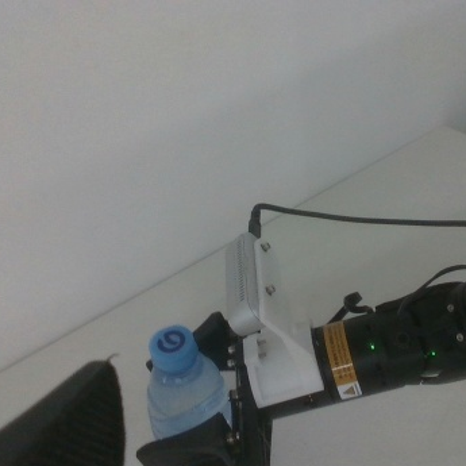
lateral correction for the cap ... left
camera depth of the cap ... 42.1 cm
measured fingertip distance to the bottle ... 31.3 cm
